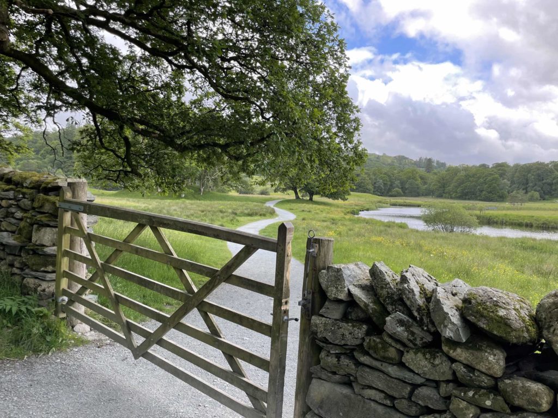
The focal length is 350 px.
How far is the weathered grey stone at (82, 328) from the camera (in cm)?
527.3
